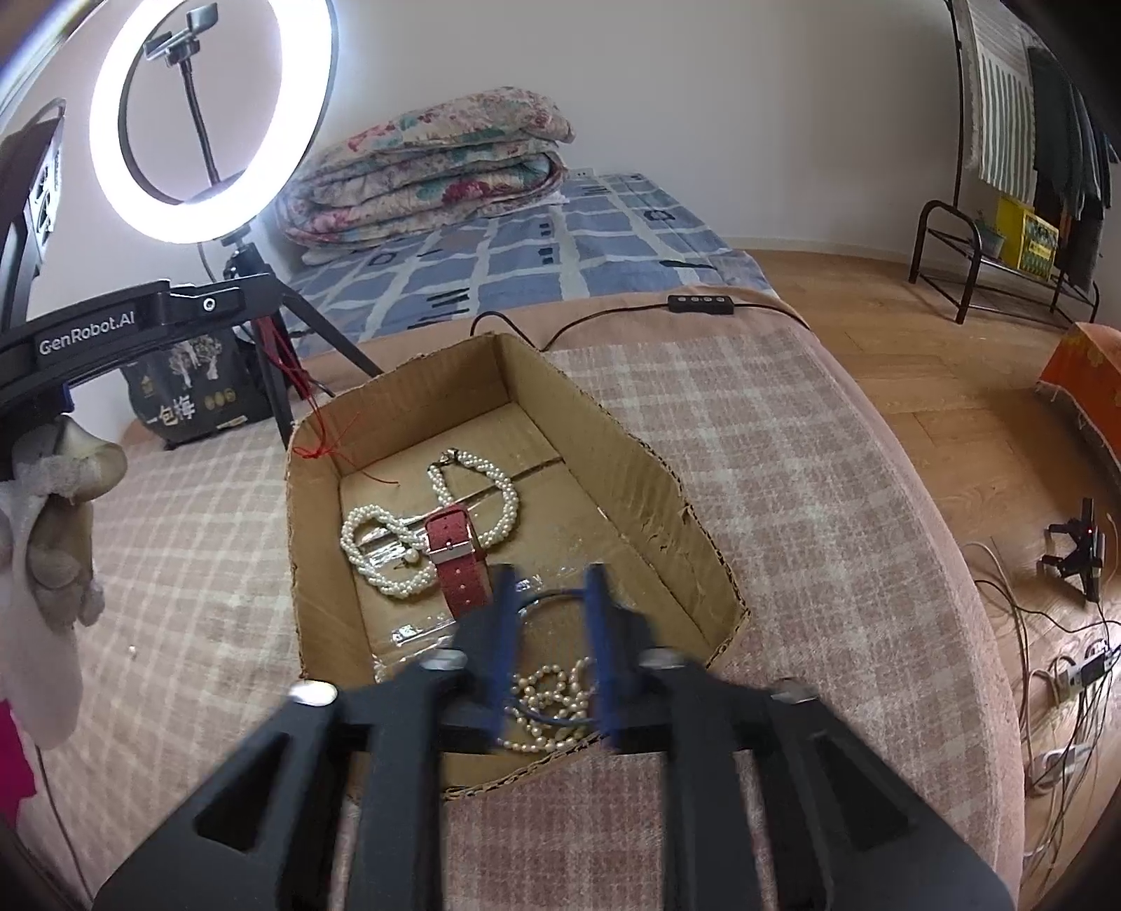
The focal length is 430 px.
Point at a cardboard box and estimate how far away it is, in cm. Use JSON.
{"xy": [597, 495], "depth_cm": 25.0}
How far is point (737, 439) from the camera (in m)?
0.27
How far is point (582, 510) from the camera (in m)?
0.25
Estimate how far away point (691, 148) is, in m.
1.10
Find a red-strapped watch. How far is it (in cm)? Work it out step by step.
Pixel: (457, 555)
Opposite edges: (435, 569), (483, 551)
Apparent span = sqrt((483 - 435)**2 + (569 - 551)**2) = 51 px
True span ~ 2.2 cm
Depth = focal length * true span / apparent span = 430 * 2.2 / 51 = 18.5 cm
